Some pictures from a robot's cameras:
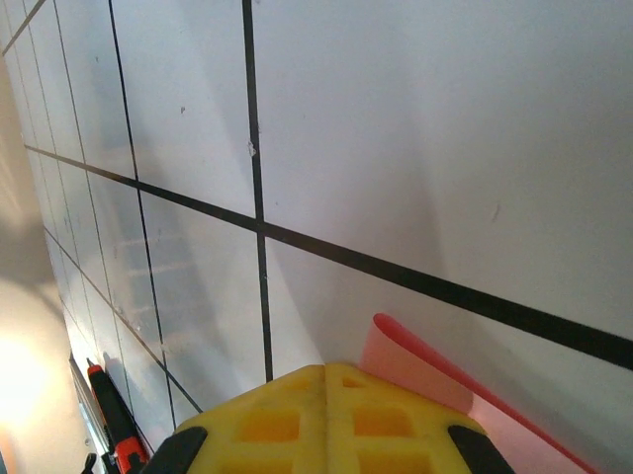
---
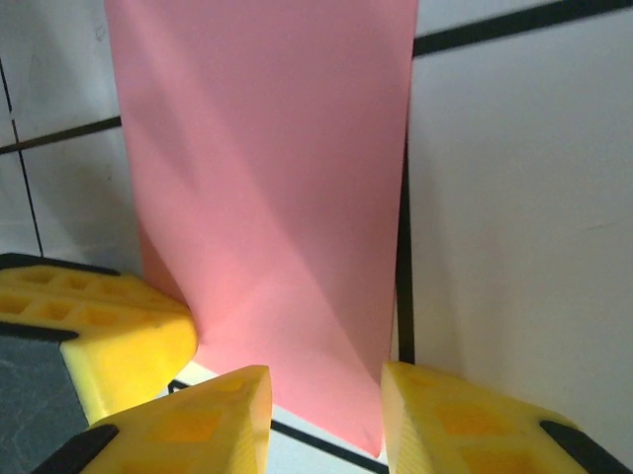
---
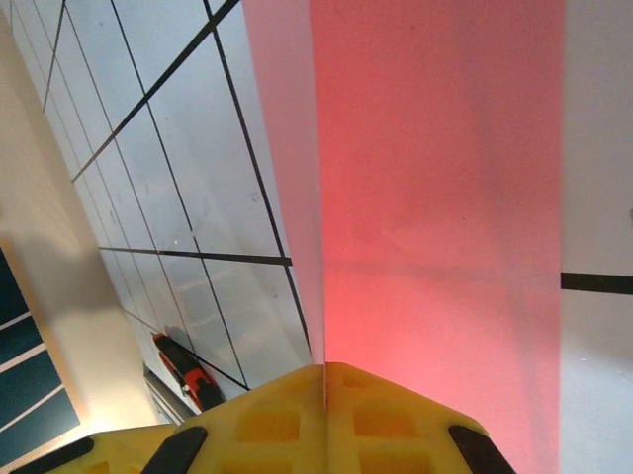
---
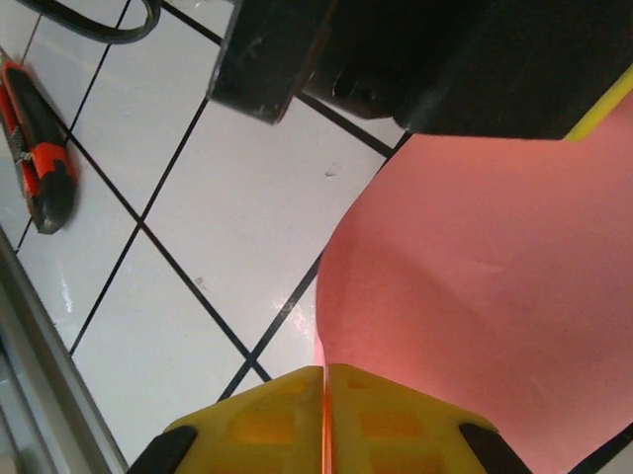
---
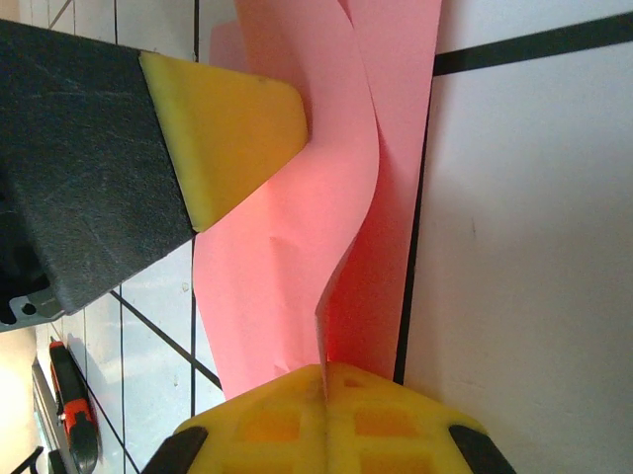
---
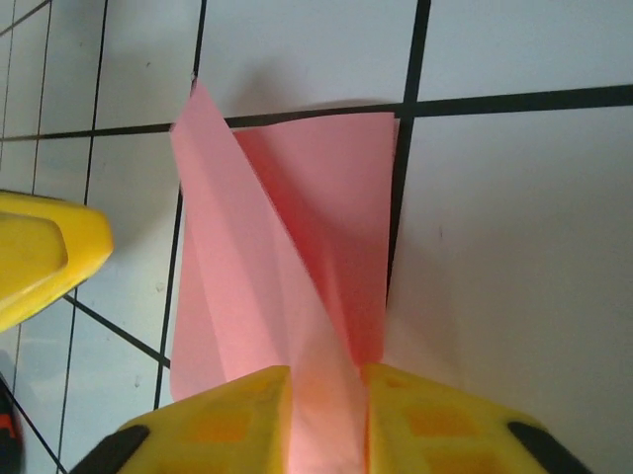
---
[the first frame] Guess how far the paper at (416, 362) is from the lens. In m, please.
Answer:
I'd say 0.075 m.
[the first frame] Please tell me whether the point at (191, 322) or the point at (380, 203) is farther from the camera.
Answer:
The farther one is the point at (191, 322).
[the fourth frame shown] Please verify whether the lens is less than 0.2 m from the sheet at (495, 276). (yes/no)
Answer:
Yes.
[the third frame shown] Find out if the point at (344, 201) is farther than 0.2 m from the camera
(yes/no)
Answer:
No.
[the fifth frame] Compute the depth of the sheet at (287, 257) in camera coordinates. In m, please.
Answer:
The depth is 0.109 m.
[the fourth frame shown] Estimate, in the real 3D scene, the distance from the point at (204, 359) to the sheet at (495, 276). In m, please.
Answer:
0.128 m or so.
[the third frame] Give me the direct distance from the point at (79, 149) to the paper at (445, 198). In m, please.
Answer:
They're about 0.461 m apart.
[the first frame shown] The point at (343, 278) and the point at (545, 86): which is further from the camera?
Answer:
the point at (343, 278)
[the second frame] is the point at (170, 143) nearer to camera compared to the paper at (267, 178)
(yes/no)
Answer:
No.
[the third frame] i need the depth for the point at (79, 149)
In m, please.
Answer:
0.437 m or so.
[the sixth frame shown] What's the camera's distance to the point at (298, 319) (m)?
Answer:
Its depth is about 0.109 m.
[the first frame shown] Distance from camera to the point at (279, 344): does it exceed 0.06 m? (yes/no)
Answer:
Yes.
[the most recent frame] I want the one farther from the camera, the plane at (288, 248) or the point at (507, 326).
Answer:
Farther: the plane at (288, 248)
